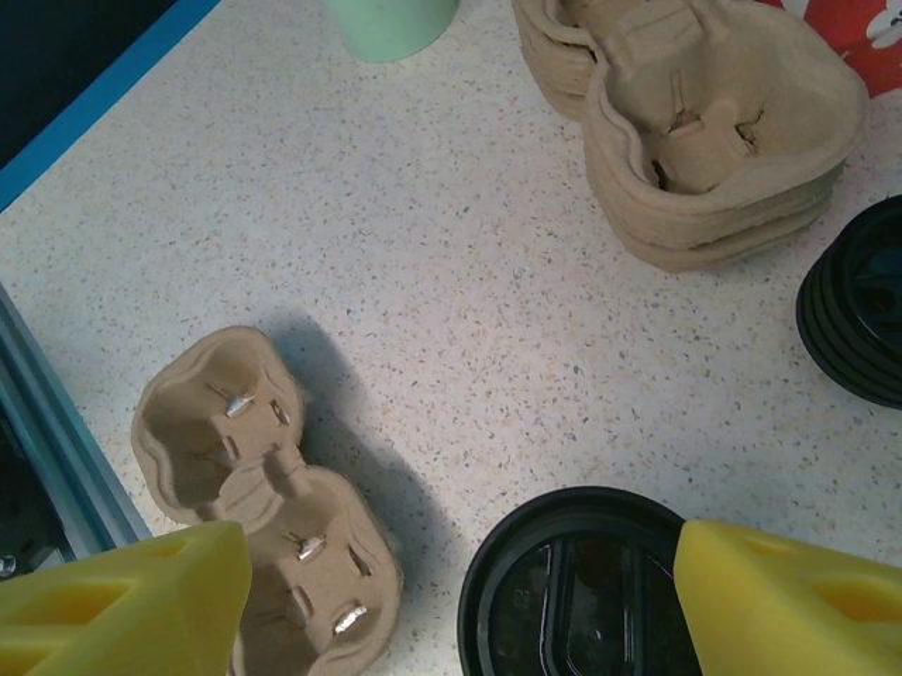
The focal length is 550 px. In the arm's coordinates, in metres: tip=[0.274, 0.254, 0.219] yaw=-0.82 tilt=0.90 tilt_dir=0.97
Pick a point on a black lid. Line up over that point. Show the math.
Black lid: at (568, 595)
Going straight down, the gripper lands at: (534, 563)
Gap right in the picture ~ 0.010 m
Gap up in the picture ~ -0.009 m
Picture right, in the arm's axes = (cos(yaw), sin(yaw)) = (cos(-0.82), sin(-0.82)) = (0.682, -0.731)
Picture up, in the arm's axes = (-sin(yaw), cos(yaw)) = (0.731, 0.682)
Move = gap right * picture right + gap up * picture up = 0.010 * (0.682, -0.731) + (-0.009) * (0.731, 0.682) = (0.000, -0.013) m
Target = tip + move = (0.274, 0.254) + (0.000, -0.013) = (0.274, 0.241) m
Distance to move = sqrt(0.000**2 + (-0.013)**2) = 0.013 m
Lined up to begin with (within 0.02 m)? 0.013 < 0.02, so yes
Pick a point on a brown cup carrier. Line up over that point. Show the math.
Brown cup carrier: at (217, 426)
Going straight down, the gripper lands at: (534, 563)
Gap right in the picture ~ -0.221 m
Gap up in the picture ~ 0.090 m
Picture right, in the arm's axes = (cos(yaw), sin(yaw)) = (cos(-0.82), sin(-0.82)) = (0.682, -0.731)
Picture up, in the arm's axes = (-sin(yaw), cos(yaw)) = (0.731, 0.682)
Move = gap right * picture right + gap up * picture up = -0.221 * (0.682, -0.731) + 0.090 * (0.731, 0.682) = (-0.085, 0.223) m
Target = tip + move = (0.274, 0.254) + (-0.085, 0.223) = (0.189, 0.477) m
Distance to move = sqrt((-0.085)**2 + 0.223**2) = 0.239 m
Lined up to begin with (within 0.02 m)? 0.239 >= 0.02, so no
